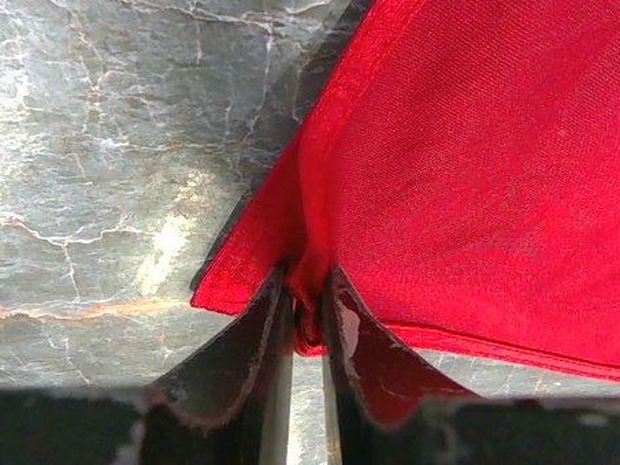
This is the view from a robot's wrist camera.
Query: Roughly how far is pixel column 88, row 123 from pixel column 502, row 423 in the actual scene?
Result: Approximately 0.097 m
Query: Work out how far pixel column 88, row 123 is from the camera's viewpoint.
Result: Approximately 0.109 m
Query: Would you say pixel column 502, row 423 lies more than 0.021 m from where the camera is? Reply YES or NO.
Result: YES
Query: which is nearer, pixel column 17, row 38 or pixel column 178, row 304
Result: Pixel column 17, row 38
